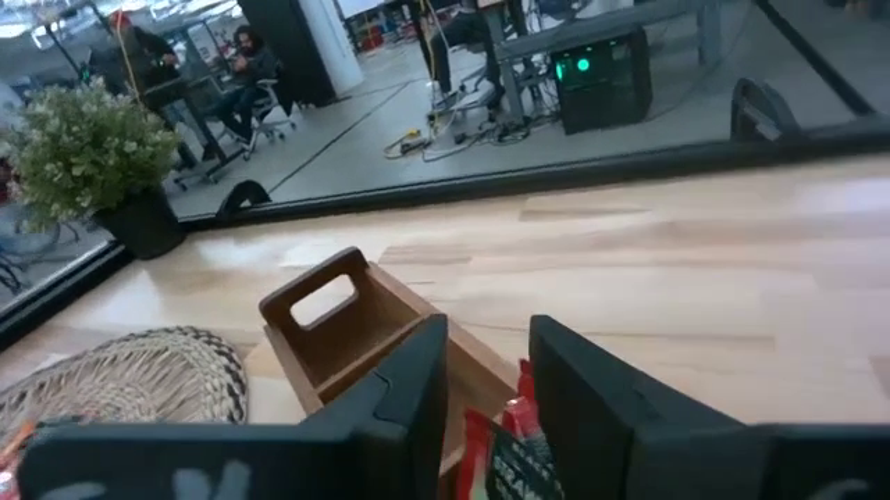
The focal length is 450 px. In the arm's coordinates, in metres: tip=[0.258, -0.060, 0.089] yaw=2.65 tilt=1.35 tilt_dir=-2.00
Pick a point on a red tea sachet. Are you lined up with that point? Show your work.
Red tea sachet: at (518, 434)
Where the gripper would land if lowered straight down: (525, 443)
Error right in the image ~ -0.001 m
Error up in the image ~ 0.005 m
Image right, in the arm's axes = (cos(yaw), sin(yaw)) = (cos(2.65), sin(2.65)) = (-0.882, 0.472)
Image up, in the arm's axes = (-sin(yaw), cos(yaw)) = (-0.472, -0.882)
Move = error right * image right + error up * image up = -0.001 * (-0.882, 0.472) + 0.005 * (-0.472, -0.882) = (-0.001, -0.005) m
New position = tip + move = (0.258, -0.060) + (-0.001, -0.005) = (0.257, -0.065) m
Length of the move = sqrt((-0.001)**2 + (-0.005)**2) = 0.005 m
Lined up (within 0.02 m)? 0.005 < 0.02, so yes
